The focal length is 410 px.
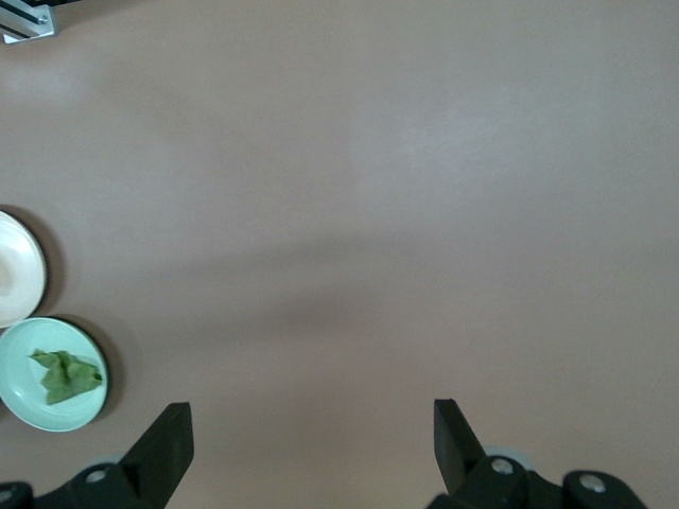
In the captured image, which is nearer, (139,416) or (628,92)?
(628,92)

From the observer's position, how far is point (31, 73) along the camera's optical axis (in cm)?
61.9

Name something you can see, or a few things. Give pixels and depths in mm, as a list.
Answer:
- mint plate (27,401): 699 mm
- lettuce (67,375): 679 mm

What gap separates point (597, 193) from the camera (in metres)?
0.547

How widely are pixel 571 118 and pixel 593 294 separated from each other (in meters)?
0.243

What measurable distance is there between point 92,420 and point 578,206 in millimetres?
842

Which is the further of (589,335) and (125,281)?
(125,281)

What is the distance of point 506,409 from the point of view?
61.1cm

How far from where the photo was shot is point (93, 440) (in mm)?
711

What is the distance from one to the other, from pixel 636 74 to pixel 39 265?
91.1 cm

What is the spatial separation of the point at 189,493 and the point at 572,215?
2.484 feet

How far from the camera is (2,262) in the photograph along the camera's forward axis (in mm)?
672

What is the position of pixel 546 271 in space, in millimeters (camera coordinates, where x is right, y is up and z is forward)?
(287, -22, 572)

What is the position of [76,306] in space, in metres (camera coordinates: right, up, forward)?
(-0.438, -0.084, 0.673)

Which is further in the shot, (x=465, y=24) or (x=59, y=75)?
(x=59, y=75)

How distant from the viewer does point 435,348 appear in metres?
0.609

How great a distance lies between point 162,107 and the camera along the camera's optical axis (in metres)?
0.603

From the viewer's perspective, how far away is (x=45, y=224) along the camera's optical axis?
0.656m
